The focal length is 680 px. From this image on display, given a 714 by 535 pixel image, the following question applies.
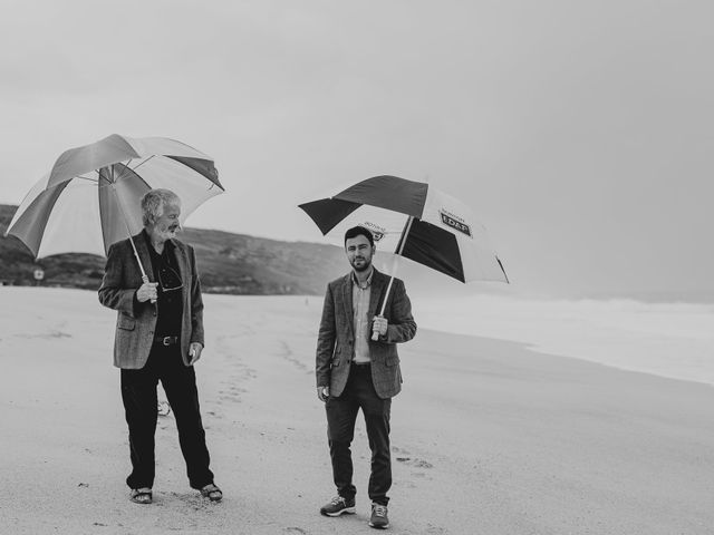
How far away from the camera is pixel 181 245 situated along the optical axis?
3686 mm

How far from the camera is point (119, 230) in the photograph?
13.7ft

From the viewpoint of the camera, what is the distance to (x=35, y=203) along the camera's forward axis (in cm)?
394

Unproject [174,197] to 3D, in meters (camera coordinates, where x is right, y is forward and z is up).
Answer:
(-0.95, 3.53, 0.36)

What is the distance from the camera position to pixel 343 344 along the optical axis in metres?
3.61

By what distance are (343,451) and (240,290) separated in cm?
1724

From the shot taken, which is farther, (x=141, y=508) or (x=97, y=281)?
(x=97, y=281)

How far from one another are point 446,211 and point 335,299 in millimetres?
775

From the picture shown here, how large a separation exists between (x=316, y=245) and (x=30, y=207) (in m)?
22.2

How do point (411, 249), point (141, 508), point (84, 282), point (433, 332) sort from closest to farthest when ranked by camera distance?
point (141, 508), point (411, 249), point (433, 332), point (84, 282)

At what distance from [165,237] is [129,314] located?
438mm

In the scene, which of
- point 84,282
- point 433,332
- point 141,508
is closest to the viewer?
point 141,508

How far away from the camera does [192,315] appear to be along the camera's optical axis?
364 cm

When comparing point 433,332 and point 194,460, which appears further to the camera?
point 433,332

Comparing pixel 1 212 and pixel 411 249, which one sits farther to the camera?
pixel 1 212

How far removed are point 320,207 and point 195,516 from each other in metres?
1.84

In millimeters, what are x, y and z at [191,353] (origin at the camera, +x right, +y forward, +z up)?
(-864, 3529, -451)

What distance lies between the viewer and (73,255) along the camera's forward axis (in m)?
17.8

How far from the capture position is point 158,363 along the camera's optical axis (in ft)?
11.5

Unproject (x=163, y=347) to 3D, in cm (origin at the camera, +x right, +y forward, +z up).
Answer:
(-100, 350, -41)

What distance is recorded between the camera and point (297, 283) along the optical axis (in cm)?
2356

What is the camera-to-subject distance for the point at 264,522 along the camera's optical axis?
10.8 ft

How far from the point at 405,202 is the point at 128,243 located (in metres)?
1.46
